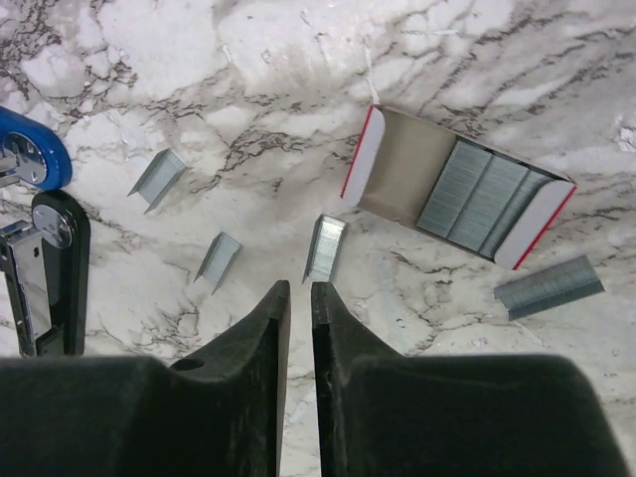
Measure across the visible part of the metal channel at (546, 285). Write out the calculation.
Physical size ≈ 1.5 cm
Opposite edges: (541, 271), (554, 306)
Apparent size = √((554 - 541)² + (306 - 271)²) = 37 px
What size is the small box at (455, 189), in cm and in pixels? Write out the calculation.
Physical size ≈ 7.3 cm
Opposite edges: (356, 151), (548, 226)
Apparent size = √((548 - 356)² + (226 - 151)²) = 206 px
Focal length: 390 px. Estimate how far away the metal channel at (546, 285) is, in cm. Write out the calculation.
Depth = focal length × physical size / apparent size = 390 × 1.5 / 37 = 15.8 cm
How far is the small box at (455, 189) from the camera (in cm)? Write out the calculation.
Depth = focal length × physical size / apparent size = 390 × 7.3 / 206 = 13.8 cm
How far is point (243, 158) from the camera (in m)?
0.17
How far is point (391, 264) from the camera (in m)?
0.17
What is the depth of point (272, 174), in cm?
17.4
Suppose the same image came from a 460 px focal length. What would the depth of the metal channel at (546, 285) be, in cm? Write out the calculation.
Depth = focal length × physical size / apparent size = 460 × 1.5 / 37 = 18.6 cm
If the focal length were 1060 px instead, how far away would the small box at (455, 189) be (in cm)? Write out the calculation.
Depth = focal length × physical size / apparent size = 1060 × 7.3 / 206 = 37.6 cm
